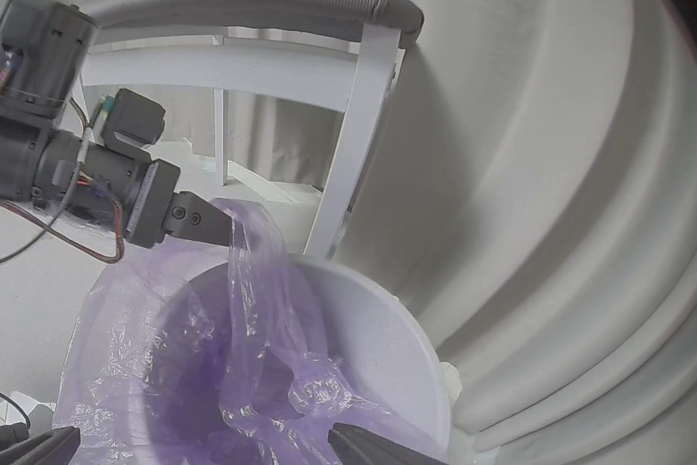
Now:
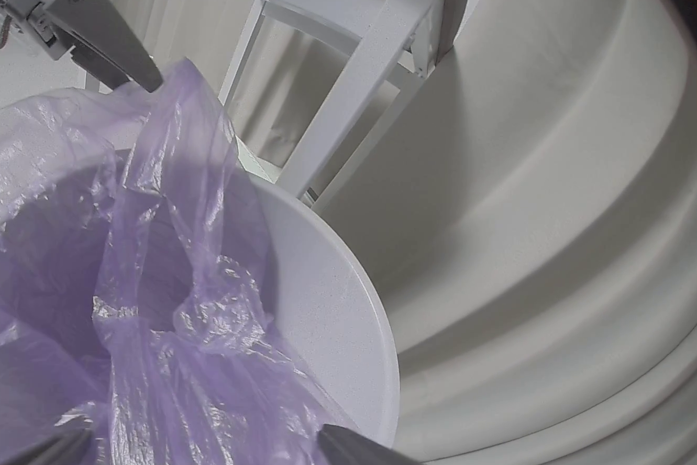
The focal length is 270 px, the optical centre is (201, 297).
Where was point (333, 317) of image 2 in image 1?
[388, 346]
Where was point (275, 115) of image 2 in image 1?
[271, 140]
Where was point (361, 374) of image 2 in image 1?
[419, 388]
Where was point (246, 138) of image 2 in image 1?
[253, 166]
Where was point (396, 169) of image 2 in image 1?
[402, 169]
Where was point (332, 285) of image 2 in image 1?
[381, 323]
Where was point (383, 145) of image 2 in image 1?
[383, 152]
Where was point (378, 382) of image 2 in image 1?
[432, 393]
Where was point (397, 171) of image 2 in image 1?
[404, 170]
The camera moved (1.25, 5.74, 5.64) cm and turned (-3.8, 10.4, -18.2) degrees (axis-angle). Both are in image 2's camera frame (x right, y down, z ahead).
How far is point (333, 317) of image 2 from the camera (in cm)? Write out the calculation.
Match in image 1: (388, 346)
Lens distortion: too large to triangulate
Depth by eye ≈ 17.6 cm
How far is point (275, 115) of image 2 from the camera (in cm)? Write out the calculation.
Match in image 1: (271, 140)
Lens distortion: too large to triangulate
Depth by eye ≈ 55.1 cm
